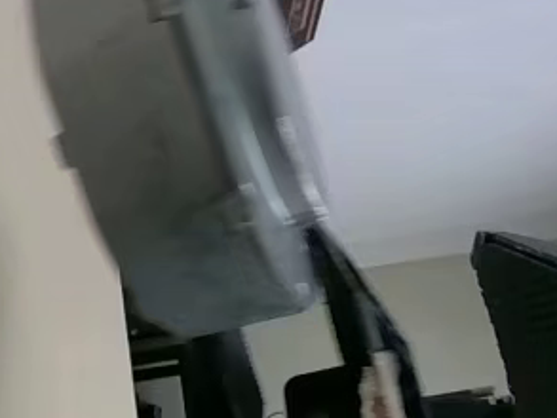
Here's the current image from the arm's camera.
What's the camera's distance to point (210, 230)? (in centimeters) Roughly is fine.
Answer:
10 cm, roughly.
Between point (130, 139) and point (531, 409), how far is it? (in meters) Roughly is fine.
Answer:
They're about 0.06 m apart.
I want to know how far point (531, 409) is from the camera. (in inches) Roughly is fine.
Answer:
About 4 in from the camera.
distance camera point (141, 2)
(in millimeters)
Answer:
It's 96 mm away.
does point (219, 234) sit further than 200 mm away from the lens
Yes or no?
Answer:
no
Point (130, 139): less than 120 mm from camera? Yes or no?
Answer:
yes
